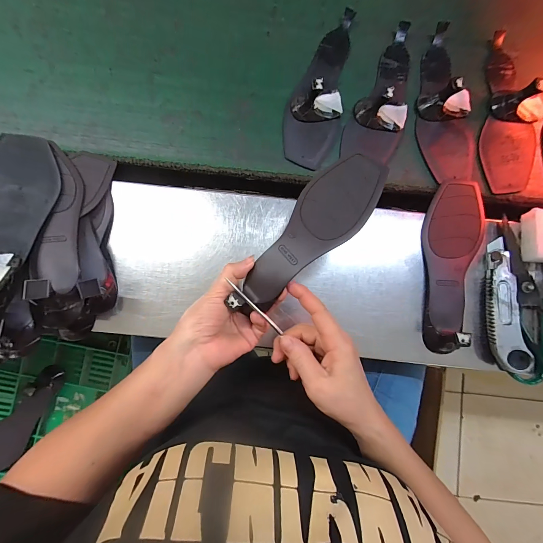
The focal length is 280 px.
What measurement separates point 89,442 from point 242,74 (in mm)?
480

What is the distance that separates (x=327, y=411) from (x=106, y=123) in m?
0.465

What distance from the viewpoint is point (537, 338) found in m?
0.361

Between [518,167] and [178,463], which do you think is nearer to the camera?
[178,463]

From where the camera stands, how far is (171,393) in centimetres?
26.3

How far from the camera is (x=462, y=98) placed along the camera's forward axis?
395mm

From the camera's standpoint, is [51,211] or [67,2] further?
[67,2]

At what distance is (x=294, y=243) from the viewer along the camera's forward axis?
28.8cm

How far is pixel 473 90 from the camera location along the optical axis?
1.364 feet

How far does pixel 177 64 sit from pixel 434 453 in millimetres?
1168

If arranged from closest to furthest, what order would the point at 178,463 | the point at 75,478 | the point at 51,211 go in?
the point at 178,463 < the point at 75,478 < the point at 51,211

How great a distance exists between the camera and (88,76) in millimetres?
404

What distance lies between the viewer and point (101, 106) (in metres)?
0.399

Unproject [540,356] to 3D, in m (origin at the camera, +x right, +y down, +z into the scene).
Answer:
(0.343, 0.109, 0.357)

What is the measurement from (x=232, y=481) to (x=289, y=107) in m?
0.435

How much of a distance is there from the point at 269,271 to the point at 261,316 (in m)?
0.047

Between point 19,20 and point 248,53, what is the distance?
336 millimetres

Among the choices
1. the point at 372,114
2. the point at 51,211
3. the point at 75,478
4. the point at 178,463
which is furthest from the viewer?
the point at 372,114

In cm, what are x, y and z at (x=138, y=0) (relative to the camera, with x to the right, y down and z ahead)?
(-19.4, -39.7, 41.0)

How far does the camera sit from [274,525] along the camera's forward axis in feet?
0.571

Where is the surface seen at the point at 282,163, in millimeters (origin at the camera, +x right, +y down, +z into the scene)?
(16, -152, 395)

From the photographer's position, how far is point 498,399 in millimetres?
1164
